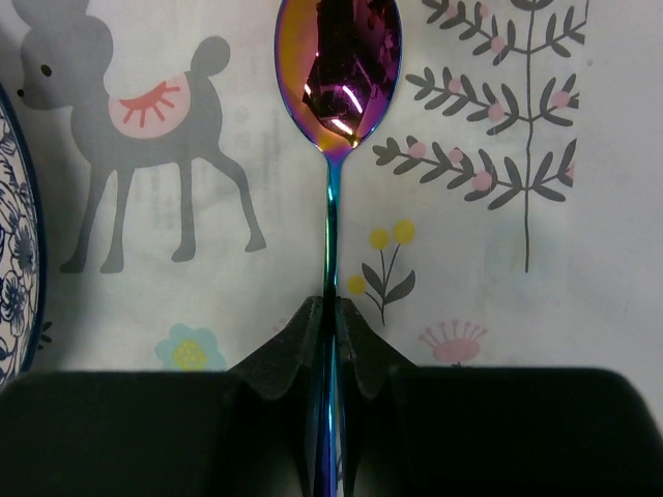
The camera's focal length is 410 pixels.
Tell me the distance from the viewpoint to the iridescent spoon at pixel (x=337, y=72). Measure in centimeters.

Around 12.6 centimetres.

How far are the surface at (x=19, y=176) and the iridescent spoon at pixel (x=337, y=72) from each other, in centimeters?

roughly 10.2 centimetres

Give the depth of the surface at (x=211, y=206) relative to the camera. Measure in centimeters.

Maybe 14.1 centimetres.

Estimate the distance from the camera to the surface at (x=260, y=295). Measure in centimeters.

14.6 centimetres.

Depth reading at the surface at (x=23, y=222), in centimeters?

Approximately 12.7 centimetres.

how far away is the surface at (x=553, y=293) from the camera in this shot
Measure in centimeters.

It's roughly 15.1 centimetres from the lens.

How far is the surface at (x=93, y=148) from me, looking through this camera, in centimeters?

Its depth is about 13.6 centimetres.

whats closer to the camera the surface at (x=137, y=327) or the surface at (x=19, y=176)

It looks like the surface at (x=19, y=176) is nearer.

